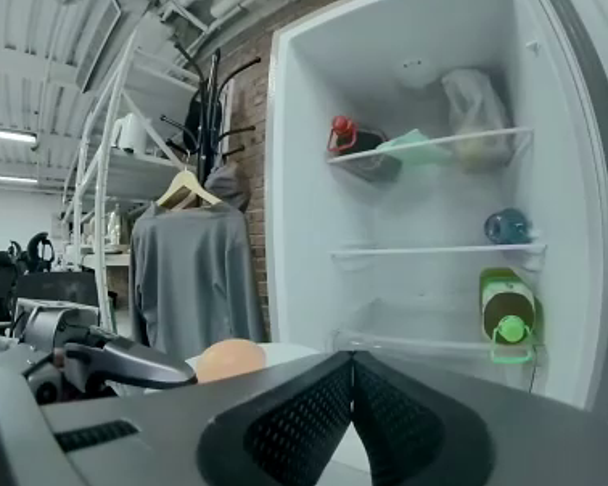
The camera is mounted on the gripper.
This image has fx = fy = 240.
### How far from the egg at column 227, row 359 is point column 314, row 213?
approx. 33.1 centimetres

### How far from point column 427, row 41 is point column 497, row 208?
approx. 44.9 centimetres

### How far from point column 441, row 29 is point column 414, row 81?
approx. 15.9 centimetres

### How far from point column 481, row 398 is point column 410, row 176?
approx. 70.2 centimetres

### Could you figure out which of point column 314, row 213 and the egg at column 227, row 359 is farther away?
point column 314, row 213

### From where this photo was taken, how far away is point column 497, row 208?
approx. 51.3 centimetres

